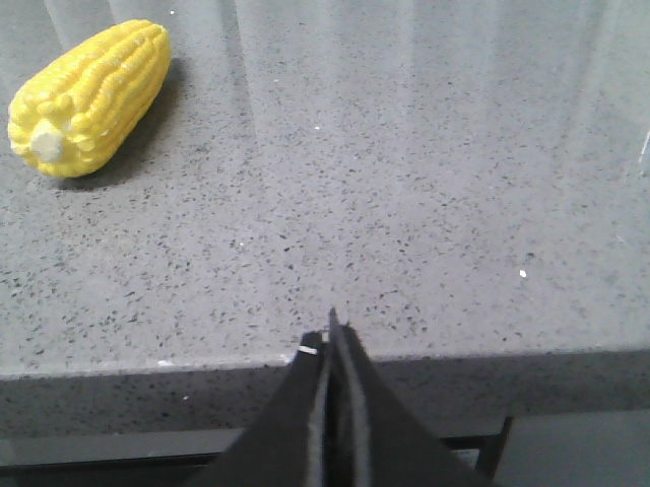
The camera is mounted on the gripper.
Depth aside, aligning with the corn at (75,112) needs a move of 11.7 centimetres to the left and 4.1 centimetres up.
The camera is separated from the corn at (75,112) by 23.1 centimetres.
